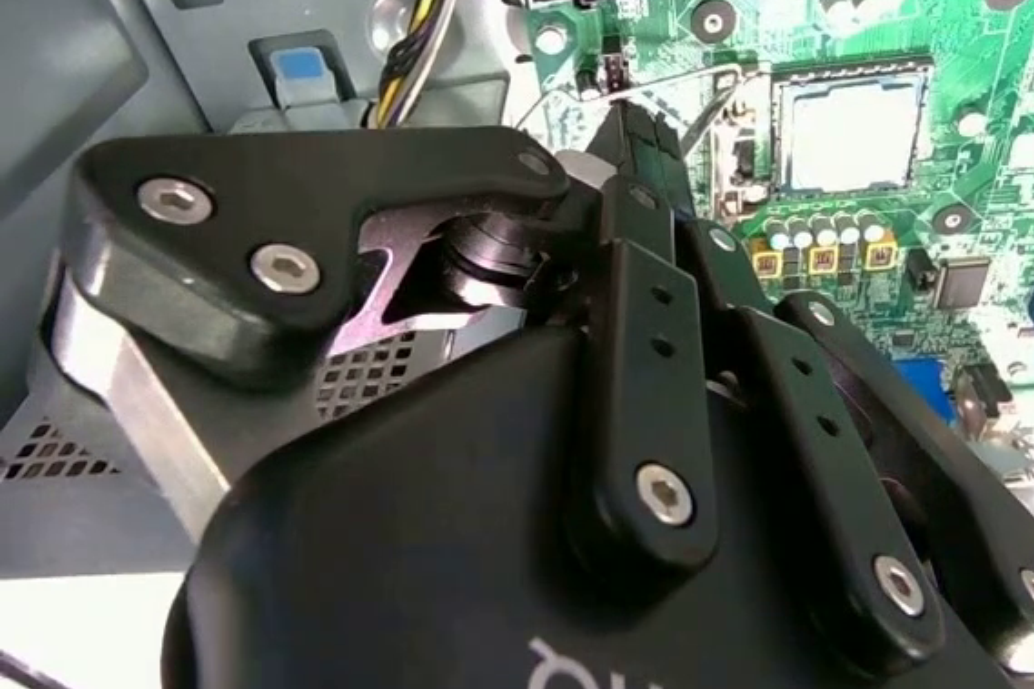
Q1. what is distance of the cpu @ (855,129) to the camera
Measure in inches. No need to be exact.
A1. 8 inches.

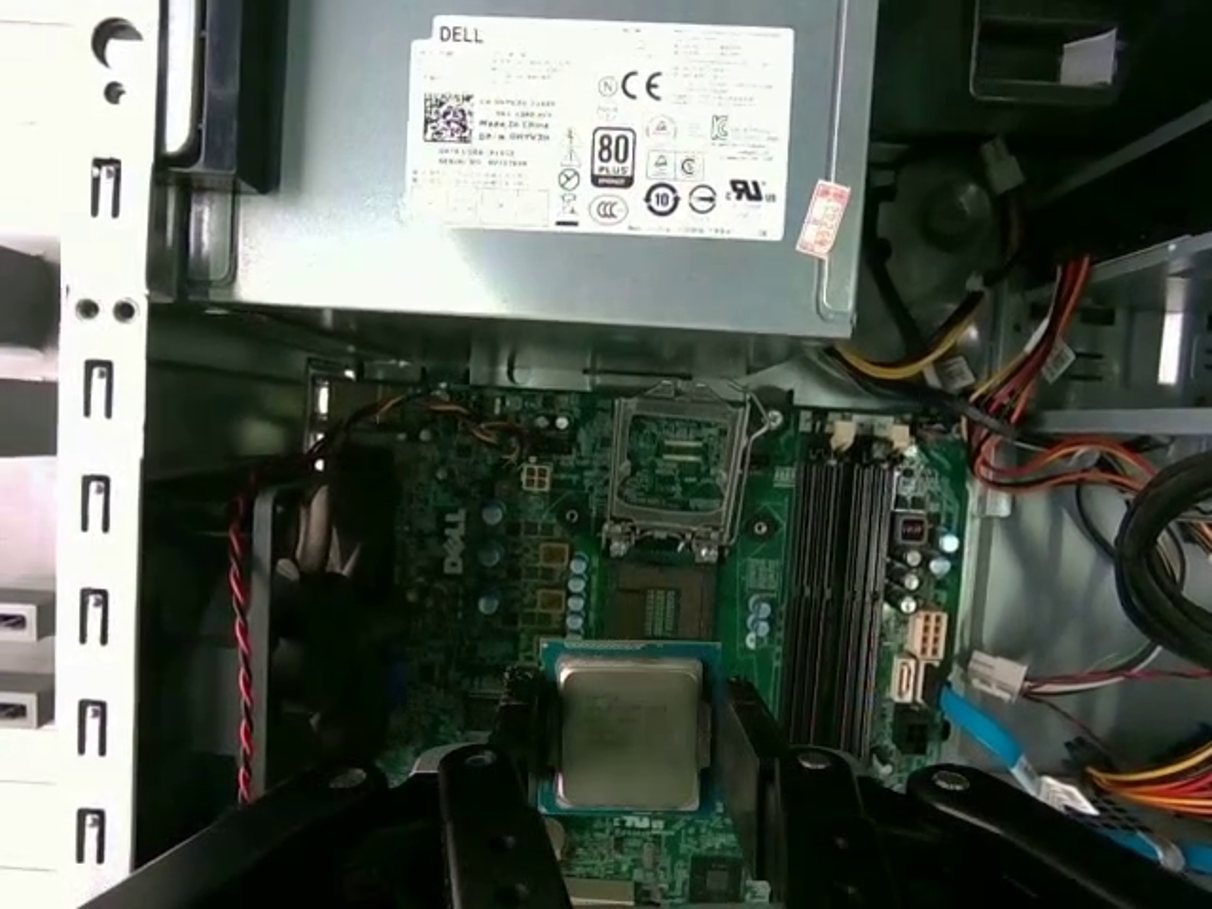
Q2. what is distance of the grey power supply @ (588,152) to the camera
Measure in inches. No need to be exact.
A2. 6 inches.

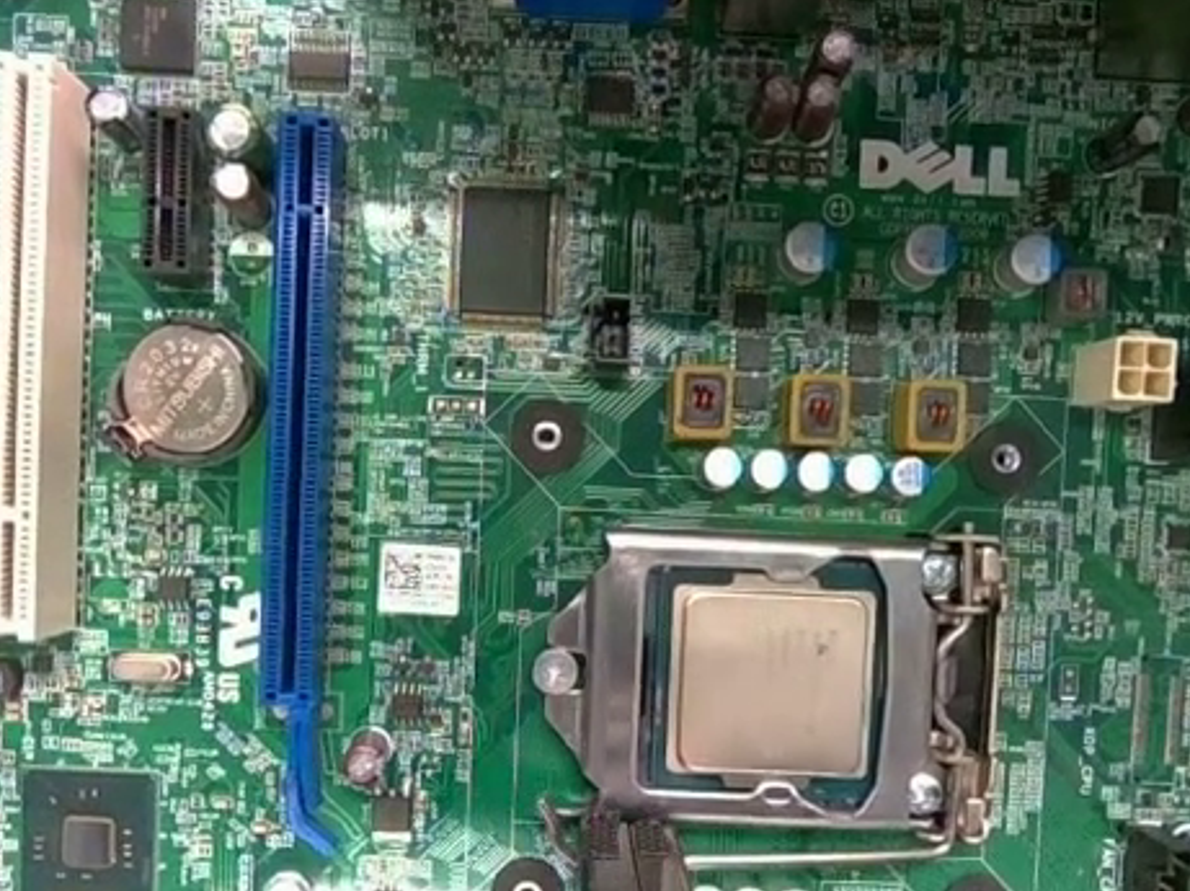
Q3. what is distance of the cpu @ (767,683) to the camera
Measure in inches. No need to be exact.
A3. 6 inches.

